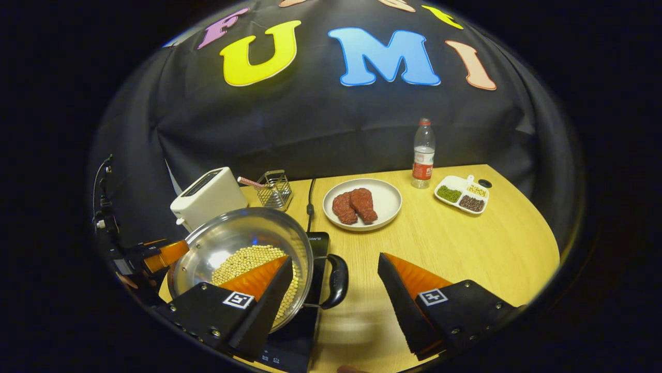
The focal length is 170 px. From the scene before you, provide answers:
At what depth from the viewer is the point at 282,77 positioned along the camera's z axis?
40.1 centimetres

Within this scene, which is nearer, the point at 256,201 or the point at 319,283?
the point at 319,283

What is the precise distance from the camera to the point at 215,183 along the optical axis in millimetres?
372

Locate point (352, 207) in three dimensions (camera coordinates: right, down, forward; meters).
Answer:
(0.050, 0.050, 0.410)

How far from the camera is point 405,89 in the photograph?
1.313ft

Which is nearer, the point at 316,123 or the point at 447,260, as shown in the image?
the point at 447,260

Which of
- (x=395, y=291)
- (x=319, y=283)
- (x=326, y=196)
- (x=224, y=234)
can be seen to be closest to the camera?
(x=395, y=291)

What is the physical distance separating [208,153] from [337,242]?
66.8 centimetres

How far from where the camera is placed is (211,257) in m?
0.235

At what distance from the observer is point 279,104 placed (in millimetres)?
457

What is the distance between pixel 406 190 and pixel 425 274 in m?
0.403

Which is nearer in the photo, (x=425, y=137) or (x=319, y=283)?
(x=319, y=283)

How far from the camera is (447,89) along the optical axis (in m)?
0.359

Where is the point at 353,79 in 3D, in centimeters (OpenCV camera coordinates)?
(6.6, -38.7, 40.2)

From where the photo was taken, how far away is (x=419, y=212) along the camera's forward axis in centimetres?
37.3

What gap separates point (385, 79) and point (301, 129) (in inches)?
13.28

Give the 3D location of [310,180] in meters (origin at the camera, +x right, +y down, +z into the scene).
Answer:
(-0.078, -0.040, 0.598)

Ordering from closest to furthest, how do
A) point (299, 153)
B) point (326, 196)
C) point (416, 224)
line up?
point (416, 224) < point (326, 196) < point (299, 153)

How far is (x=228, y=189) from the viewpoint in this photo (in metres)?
0.430

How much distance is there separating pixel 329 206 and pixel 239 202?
0.296 metres

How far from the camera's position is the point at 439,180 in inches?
18.41

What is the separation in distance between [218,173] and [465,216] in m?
0.679

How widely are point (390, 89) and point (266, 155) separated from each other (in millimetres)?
501
